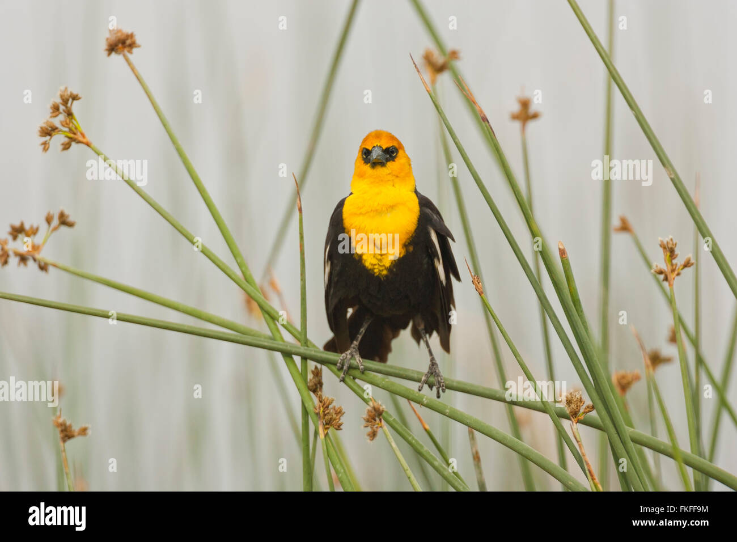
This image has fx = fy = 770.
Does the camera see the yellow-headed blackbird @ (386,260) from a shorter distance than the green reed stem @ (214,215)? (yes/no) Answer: no
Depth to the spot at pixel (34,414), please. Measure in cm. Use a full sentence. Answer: From where the picture was taken, the spot at pixel (34,414) is about 68.0 cm away.
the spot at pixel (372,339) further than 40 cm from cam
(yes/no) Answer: yes
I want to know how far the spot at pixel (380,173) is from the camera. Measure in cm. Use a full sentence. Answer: The distance from the camera to the spot at pixel (380,173) is 61.0 cm.
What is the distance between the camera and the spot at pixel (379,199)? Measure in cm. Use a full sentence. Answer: The camera sees the spot at pixel (379,199) at a depth of 60.4 cm.
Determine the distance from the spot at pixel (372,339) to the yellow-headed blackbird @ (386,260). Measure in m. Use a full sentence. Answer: As the crow flies, the spot at pixel (372,339) to the yellow-headed blackbird @ (386,260) is 0.094 m.
